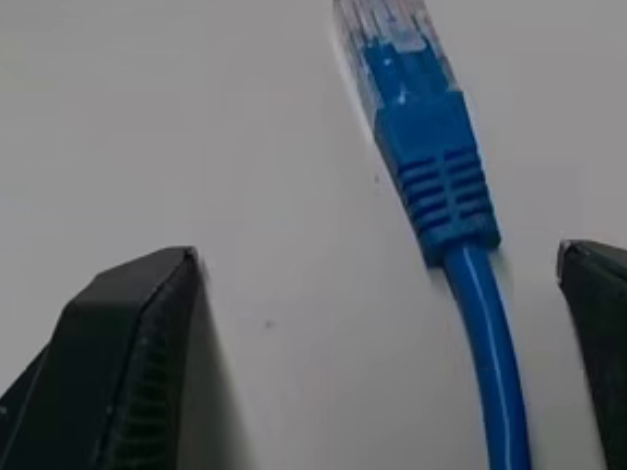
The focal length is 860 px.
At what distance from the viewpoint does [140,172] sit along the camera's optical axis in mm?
113

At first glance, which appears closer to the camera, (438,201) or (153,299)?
(153,299)

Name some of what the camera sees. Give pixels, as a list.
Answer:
- blue ethernet cable [464, 240]

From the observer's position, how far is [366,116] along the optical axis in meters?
0.12

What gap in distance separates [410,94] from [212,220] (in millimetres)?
31

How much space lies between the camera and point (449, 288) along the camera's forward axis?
0.11m

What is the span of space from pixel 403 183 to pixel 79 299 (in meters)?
0.05

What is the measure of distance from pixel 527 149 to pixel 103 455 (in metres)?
0.07

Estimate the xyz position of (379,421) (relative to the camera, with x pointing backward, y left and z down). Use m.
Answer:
(-0.100, -0.008, 0.021)

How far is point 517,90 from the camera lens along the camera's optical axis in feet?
0.40

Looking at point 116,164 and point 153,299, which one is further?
point 116,164

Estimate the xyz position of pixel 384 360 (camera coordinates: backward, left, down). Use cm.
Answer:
(-10.3, -0.8, 1.5)

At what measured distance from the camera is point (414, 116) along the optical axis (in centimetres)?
11.2

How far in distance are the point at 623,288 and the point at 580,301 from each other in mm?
15

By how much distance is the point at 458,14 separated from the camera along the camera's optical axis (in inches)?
4.99

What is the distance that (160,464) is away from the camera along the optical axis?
80 mm

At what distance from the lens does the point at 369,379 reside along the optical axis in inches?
4.02
